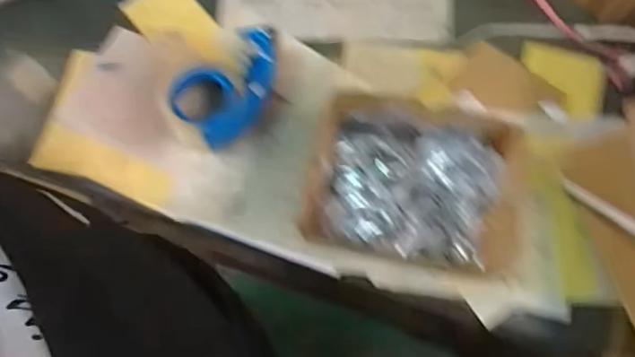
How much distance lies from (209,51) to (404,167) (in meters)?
0.284

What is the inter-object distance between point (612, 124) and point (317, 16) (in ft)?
1.234

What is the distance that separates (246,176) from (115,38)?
26.0 cm

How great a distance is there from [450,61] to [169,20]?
0.361 m

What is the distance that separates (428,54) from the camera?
0.627 meters

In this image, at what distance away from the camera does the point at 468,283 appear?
538mm

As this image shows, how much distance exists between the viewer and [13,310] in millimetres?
208

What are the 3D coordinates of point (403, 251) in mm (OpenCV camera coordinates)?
(93, 79, 544)

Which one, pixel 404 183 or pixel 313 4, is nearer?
pixel 404 183

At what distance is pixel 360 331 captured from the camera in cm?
126.8

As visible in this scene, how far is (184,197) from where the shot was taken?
57.2 centimetres

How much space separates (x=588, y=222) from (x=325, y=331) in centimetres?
86.8

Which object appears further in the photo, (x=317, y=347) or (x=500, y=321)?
(x=317, y=347)

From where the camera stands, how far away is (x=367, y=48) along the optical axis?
0.637 metres

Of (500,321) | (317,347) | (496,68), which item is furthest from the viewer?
(317,347)

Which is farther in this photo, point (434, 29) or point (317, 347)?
point (317, 347)

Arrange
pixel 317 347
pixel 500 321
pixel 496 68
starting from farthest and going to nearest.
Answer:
1. pixel 317 347
2. pixel 496 68
3. pixel 500 321

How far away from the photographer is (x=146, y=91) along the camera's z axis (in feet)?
2.035

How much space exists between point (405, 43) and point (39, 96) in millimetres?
459

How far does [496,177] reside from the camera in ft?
1.758

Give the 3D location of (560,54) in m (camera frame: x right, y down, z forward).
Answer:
(0.299, -0.153, 0.617)

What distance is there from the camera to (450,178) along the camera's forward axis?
0.541 meters

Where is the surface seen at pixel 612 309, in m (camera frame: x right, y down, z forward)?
(0.312, 0.139, 0.531)
